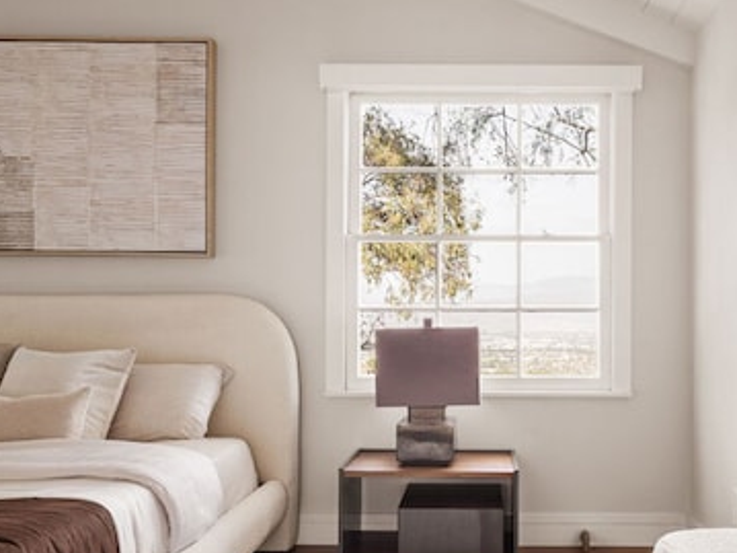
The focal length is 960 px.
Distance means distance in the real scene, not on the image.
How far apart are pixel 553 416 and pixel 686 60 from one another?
167 cm

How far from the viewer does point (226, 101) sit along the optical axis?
4366 millimetres

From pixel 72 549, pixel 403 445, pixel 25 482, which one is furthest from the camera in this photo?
pixel 403 445

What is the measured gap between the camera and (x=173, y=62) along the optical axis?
4330 millimetres

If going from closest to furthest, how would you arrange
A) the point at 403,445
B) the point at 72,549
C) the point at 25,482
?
the point at 72,549 < the point at 25,482 < the point at 403,445

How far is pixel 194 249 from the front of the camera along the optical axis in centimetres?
434

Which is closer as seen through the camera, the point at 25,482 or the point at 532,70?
the point at 25,482

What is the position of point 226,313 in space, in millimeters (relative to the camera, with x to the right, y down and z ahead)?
(-602, 158, 4248)

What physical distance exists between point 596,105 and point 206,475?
2.32 m

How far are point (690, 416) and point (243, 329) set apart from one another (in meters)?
2.00

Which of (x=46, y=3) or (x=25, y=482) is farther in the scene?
(x=46, y=3)

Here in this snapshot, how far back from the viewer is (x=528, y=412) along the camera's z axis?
424cm

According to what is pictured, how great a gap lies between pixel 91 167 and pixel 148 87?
1.42ft

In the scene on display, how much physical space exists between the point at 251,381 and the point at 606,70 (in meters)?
2.06

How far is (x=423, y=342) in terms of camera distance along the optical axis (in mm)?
3936

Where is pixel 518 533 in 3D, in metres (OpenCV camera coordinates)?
(0.63, 1.07, 3.99)

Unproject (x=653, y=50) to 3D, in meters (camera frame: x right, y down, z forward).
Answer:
(1.24, -0.99, 4.07)

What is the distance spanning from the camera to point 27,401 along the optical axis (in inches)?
145

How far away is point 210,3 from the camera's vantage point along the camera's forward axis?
437 cm

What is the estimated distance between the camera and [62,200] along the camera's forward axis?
14.4 ft

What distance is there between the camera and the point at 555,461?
13.9 feet

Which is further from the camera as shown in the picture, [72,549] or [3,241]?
[3,241]

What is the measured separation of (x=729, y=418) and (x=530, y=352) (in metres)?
1.02
